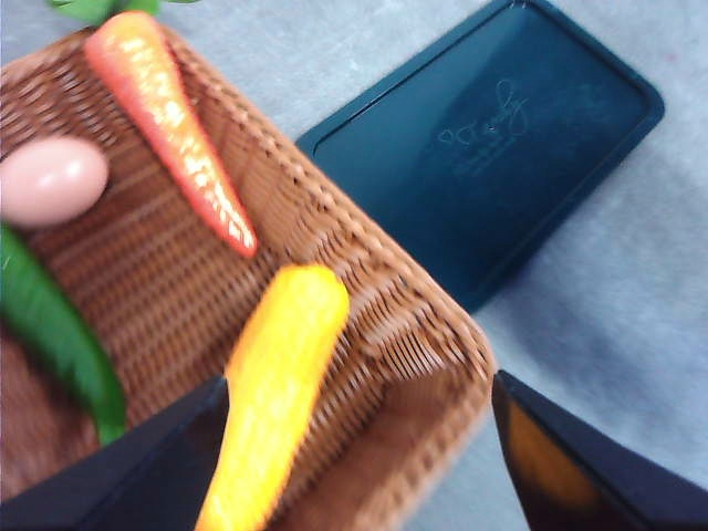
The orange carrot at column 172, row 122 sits 27.3cm from the camera.
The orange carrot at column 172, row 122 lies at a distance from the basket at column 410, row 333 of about 17.2cm.
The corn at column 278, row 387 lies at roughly 23.1cm from the camera.
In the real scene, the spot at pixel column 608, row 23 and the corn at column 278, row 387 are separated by 42.0cm, point to point.
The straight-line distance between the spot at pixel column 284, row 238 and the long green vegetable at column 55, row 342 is 12.5cm.
